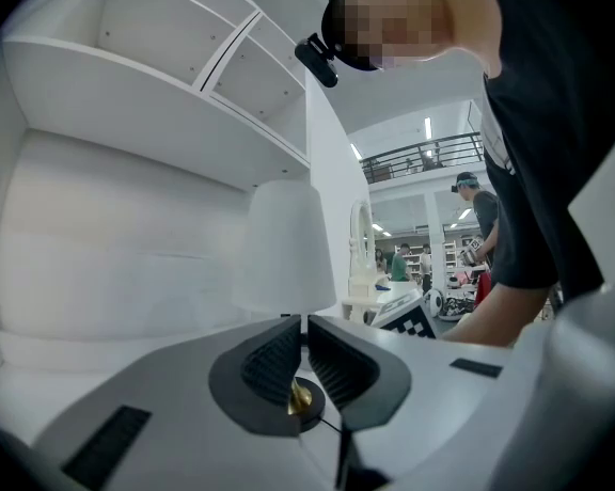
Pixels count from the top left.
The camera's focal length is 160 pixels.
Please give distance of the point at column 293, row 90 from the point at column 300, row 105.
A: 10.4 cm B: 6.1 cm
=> B
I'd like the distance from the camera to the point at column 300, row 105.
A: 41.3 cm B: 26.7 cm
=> A
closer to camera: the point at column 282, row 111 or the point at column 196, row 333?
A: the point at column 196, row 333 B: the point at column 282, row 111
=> A
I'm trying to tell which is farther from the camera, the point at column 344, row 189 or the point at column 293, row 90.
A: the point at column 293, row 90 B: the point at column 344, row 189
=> B
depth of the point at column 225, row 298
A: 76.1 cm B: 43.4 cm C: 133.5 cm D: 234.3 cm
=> B
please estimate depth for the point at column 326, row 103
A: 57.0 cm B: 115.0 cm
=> B
